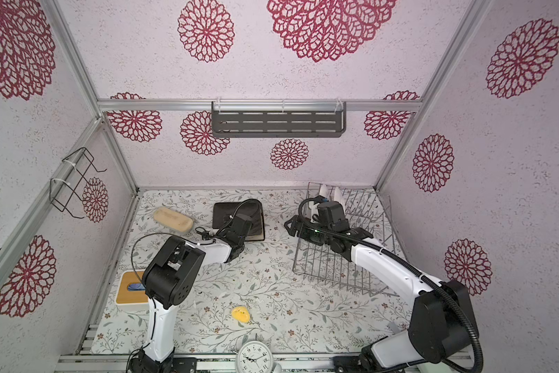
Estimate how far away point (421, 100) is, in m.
0.938
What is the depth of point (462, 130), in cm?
80.5
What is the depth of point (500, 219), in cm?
69.5
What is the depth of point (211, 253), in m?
0.648
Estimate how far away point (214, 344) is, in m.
0.809
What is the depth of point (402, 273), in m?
0.503
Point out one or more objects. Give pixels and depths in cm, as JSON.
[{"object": "white round plate front", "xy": [324, 189], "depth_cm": 100.8}, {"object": "yellow small piece", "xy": [241, 313], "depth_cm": 84.0}, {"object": "tan sponge block", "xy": [166, 217], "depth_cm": 107.6}, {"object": "white alarm clock", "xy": [254, 365], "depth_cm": 73.2}, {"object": "wire dish rack", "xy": [373, 212], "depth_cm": 115.0}]
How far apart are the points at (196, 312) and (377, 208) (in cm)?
89.2
